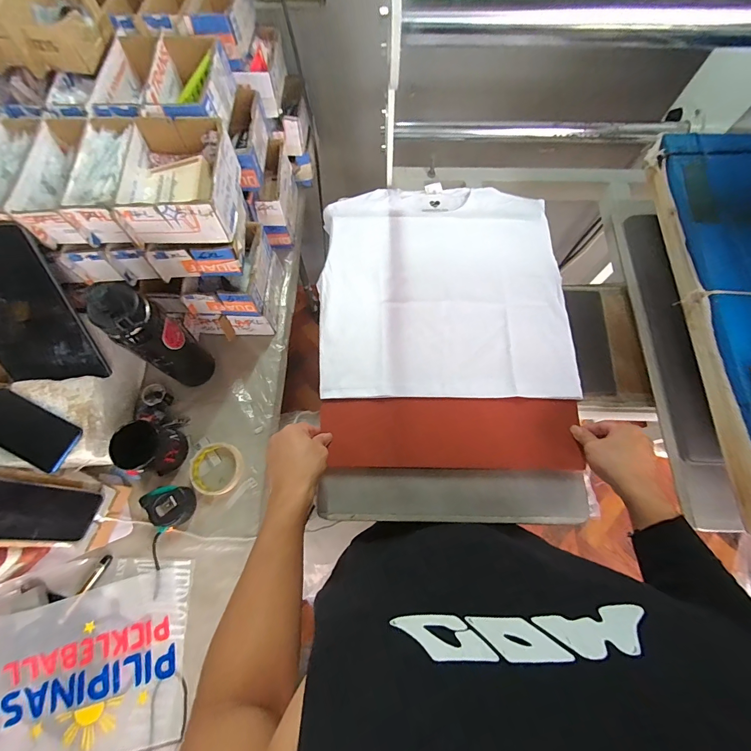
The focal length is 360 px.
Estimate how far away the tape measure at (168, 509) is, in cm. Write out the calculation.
Endpoints: (147, 517), (195, 494)
Real span ≈ 9.4 cm
Span in the image = √((195 - 147)² + (517 - 494)²) = 53 px
Depth = focal length · real span / span in the image = 360 · 9.4 / 53 = 63.8 cm
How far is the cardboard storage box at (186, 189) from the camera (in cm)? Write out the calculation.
Endpoints: (115, 199), (242, 199)
Real span ≈ 18.9 cm
Span in the image = 242 - 115 = 127 px
Depth = focal length · real span / span in the image = 360 · 18.9 / 127 = 53.6 cm
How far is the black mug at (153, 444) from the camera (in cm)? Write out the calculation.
Endpoints: (108, 448), (188, 448)
Real span ≈ 14.2 cm
Span in the image = 188 - 108 = 80 px
Depth = focal length · real span / span in the image = 360 · 14.2 / 80 = 63.9 cm
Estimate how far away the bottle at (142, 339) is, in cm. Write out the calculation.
Endpoints: (87, 288), (211, 377)
Real span ≈ 26.0 cm
Span in the image = √((211 - 87)² + (377 - 288)²) = 153 px
Depth = focal length · real span / span in the image = 360 · 26.0 / 153 = 61.2 cm
